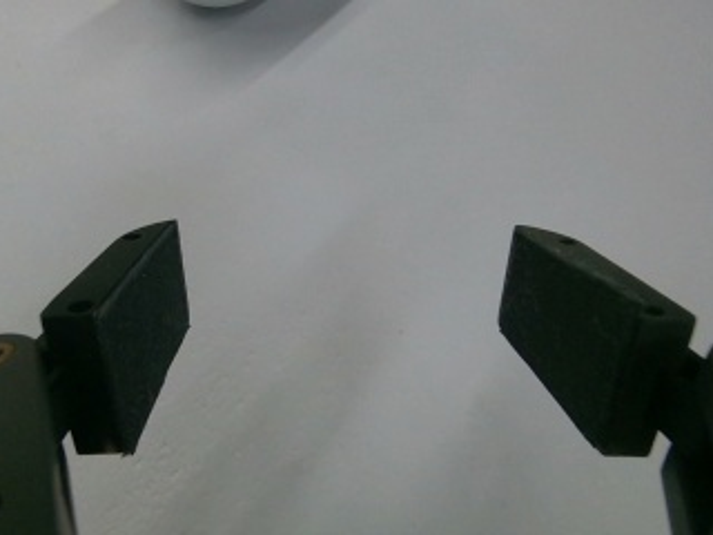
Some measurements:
Relative to the camera, the spot at column 567, row 41 sits at a depth of 9.8 in.
The spot at column 709, row 210 and the spot at column 304, row 264 differ in depth, and the closer of them is the spot at column 304, row 264.
The range from the camera to the spot at column 243, row 366 is 6.6 in.
Checking the spot at column 678, row 279 against the spot at column 321, row 478, the farther from the camera turns out to be the spot at column 678, row 279.
